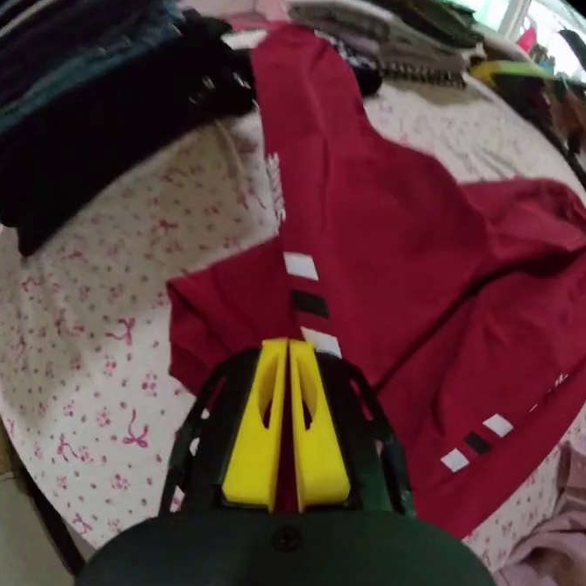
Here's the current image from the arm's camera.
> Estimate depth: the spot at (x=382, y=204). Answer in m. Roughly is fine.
0.22 m.
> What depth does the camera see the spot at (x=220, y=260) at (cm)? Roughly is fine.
20 cm.
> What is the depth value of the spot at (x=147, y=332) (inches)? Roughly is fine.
7 in.
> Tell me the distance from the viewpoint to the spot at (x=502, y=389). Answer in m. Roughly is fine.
0.15 m.
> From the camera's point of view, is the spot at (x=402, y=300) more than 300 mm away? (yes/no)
No.
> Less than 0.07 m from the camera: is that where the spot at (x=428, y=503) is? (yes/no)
No.
